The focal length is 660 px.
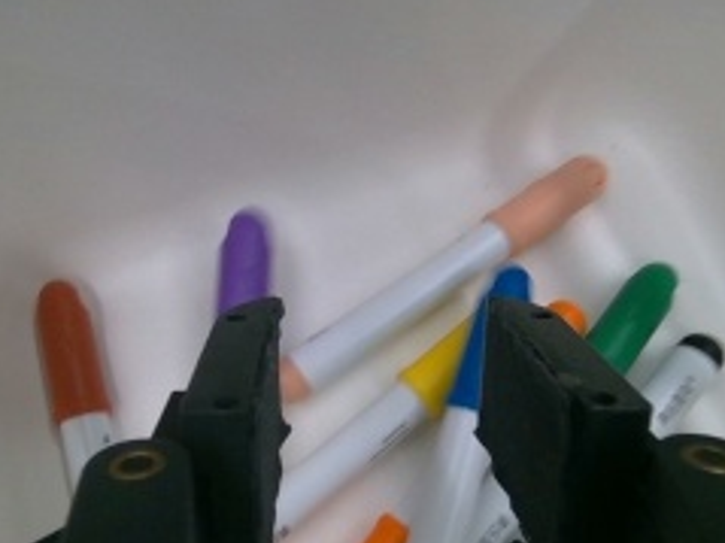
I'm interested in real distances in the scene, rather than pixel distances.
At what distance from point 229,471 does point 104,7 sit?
11.0cm

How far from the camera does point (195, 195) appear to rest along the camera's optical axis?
20.9 cm

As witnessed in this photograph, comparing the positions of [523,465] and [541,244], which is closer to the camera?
[523,465]

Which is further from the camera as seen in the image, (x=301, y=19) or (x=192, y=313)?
(x=192, y=313)

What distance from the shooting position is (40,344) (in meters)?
0.20

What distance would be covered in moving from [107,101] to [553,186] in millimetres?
146

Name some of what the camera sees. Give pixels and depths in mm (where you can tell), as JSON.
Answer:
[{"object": "yellow-capped marker", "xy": [414, 386], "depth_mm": 203}, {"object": "blue-capped marker", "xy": [465, 395]}]

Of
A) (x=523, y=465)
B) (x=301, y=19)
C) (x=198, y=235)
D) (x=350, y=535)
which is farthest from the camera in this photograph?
(x=198, y=235)

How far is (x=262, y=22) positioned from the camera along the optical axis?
0.525 ft

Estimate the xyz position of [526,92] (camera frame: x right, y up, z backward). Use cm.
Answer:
(5.4, 6.0, -22.6)

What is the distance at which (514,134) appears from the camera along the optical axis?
0.24 meters

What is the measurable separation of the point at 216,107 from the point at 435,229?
0.290 feet

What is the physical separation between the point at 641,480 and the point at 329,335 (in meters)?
0.14

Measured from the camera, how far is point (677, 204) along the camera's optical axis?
0.23m

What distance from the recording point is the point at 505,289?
0.22 metres

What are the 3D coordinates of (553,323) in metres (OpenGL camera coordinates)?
(0.027, -0.007, -0.094)

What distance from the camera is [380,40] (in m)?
0.18

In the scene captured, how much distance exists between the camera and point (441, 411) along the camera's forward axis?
205 millimetres
